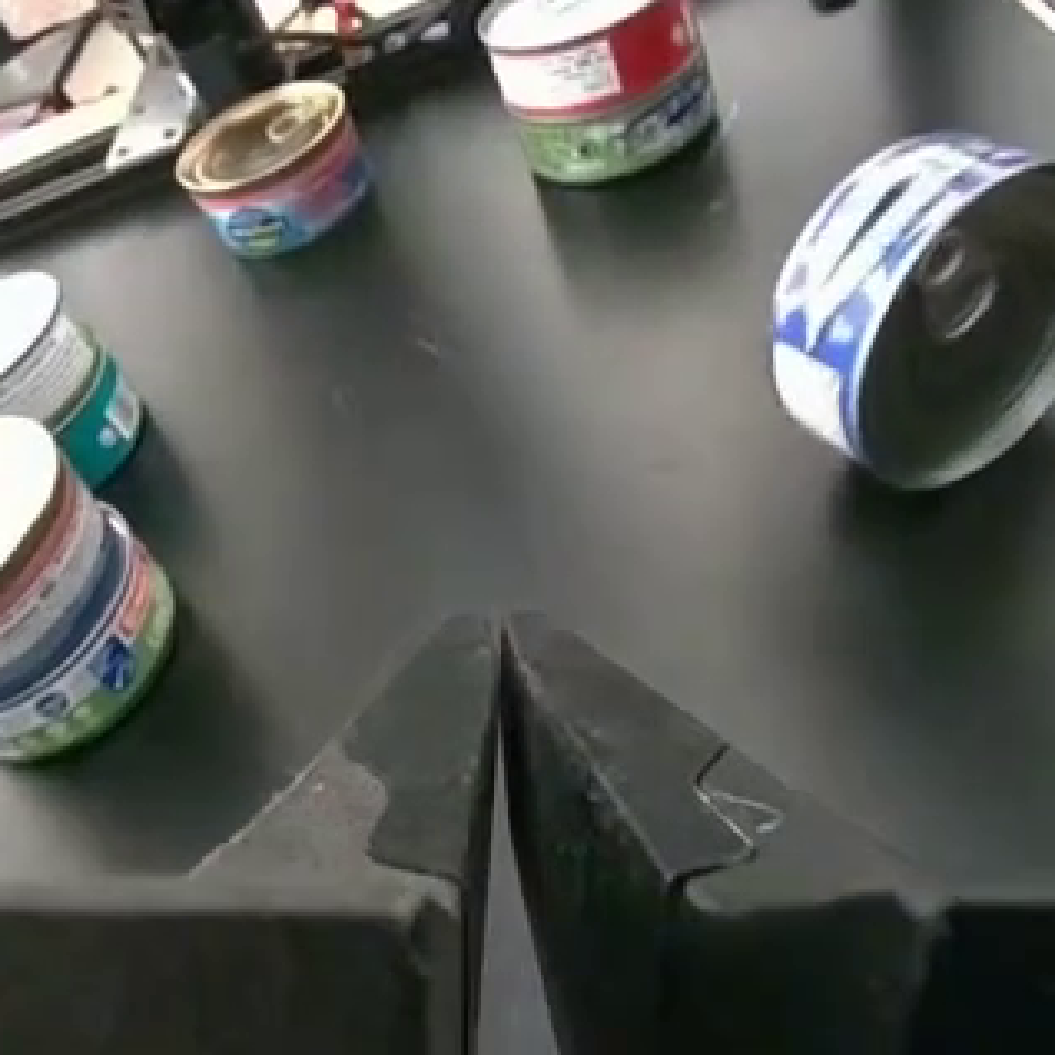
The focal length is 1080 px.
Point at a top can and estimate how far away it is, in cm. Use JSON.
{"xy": [273, 127], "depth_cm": 51.8}
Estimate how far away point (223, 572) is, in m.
0.372
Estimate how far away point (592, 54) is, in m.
0.406
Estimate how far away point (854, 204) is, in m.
0.254
